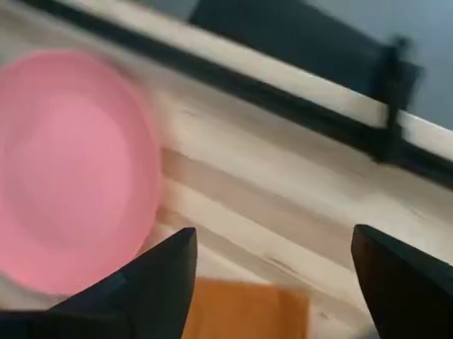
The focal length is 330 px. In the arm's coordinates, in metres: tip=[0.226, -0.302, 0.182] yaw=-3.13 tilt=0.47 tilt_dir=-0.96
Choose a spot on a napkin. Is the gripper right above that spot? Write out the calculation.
Napkin: pixel (237, 324)
Where the gripper would land: (313, 208)
Error right in the image ≈ -0.067 m
Error up in the image ≈ -0.106 m
Image right, in the arm's axes = (cos(yaw), sin(yaw)) = (cos(-3.13), sin(-3.13)) = (-1.000, -0.012)
Image up, in the arm's axes = (-sin(yaw), cos(yaw)) = (0.012, -1.000)
Move = error right × image right + error up × image up = -0.067 × (-1.000, -0.012) + (-0.106) × (0.012, -1.000) = (0.066, 0.107) m
Target = tip + move = (0.226, -0.302) + (0.066, 0.107) = (0.292, -0.195) m
Distance to move = √(0.066² + 0.107²) = 0.126 m
Lined up (within 0.02 m)? 0.126 ≥ 0.02, so no
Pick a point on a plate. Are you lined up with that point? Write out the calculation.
Plate: pixel (55, 166)
Where the gripper would land: (313, 208)
Error right in the image ≈ -0.269 m
Error up in the image ≈ 0.041 m
Image right, in the arm's axes = (cos(yaw), sin(yaw)) = (cos(-3.13), sin(-3.13)) = (-1.000, -0.012)
Image up, in the arm's axes = (-sin(yaw), cos(yaw)) = (0.012, -1.000)
Move = error right × image right + error up × image up = -0.269 × (-1.000, -0.012) + 0.041 × (0.012, -1.000) = (0.269, -0.038) m
Target = tip + move = (0.226, -0.302) + (0.269, -0.038) = (0.495, -0.340) m
Distance to move = √(0.269² + (-0.038)²) = 0.272 m
Lined up (within 0.02 m)? 0.272 ≥ 0.02, so no
